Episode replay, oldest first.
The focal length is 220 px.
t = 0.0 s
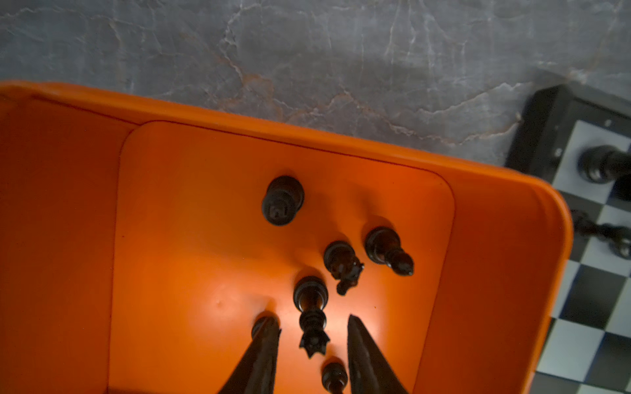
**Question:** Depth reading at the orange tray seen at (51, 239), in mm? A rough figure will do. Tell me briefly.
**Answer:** I'd estimate 85 millimeters.

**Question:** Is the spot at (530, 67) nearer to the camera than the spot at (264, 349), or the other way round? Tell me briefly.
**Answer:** The spot at (264, 349), I think.

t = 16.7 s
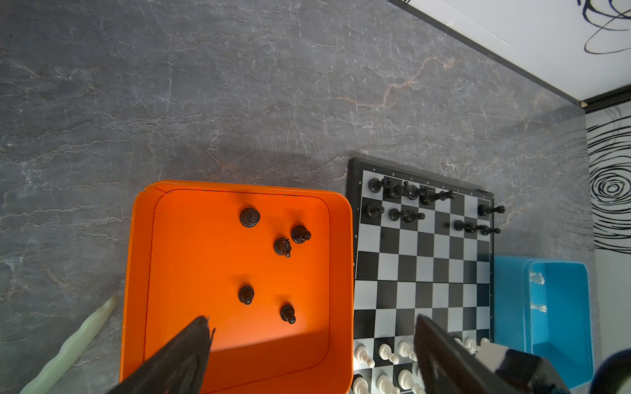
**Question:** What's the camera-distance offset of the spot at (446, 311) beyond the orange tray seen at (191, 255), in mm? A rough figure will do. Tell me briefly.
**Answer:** About 100 millimeters further away.

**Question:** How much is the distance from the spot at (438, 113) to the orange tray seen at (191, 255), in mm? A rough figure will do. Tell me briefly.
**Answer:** Around 406 millimeters.

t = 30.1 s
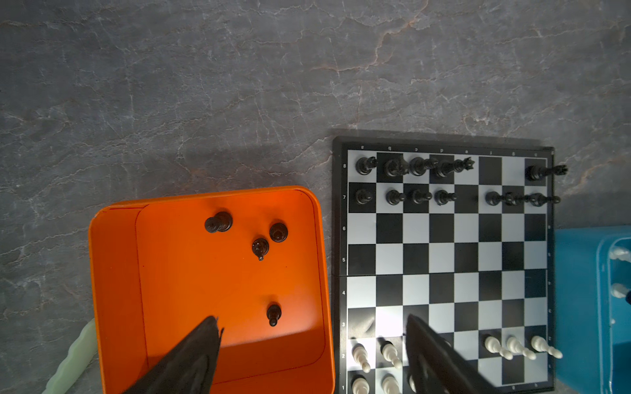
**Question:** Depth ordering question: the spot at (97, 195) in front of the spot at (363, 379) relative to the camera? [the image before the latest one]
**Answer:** Yes

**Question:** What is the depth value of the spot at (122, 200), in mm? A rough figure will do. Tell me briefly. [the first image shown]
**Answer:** About 115 millimeters.

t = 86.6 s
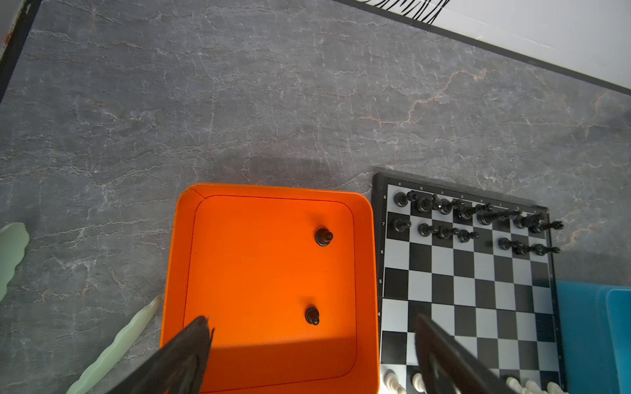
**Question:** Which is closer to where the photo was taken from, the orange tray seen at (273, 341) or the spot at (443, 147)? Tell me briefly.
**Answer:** The orange tray seen at (273, 341), by the look of it.

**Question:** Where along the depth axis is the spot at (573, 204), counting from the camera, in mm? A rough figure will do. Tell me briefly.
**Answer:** Looks like 368 millimeters.

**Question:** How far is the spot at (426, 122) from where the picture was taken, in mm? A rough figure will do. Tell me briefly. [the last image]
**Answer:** It's roughly 333 millimeters from the lens.

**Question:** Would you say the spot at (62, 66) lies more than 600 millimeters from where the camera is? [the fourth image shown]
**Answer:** No

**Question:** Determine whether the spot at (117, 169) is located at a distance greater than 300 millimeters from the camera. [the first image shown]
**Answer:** No

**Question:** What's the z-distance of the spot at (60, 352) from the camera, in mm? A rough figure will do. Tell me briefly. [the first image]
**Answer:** Estimated at 95 millimeters.

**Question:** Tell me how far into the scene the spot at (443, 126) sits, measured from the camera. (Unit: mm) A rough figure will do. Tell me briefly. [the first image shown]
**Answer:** I'd estimate 123 millimeters.

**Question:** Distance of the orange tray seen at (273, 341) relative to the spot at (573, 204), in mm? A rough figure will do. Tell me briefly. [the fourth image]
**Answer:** Roughly 512 millimeters.

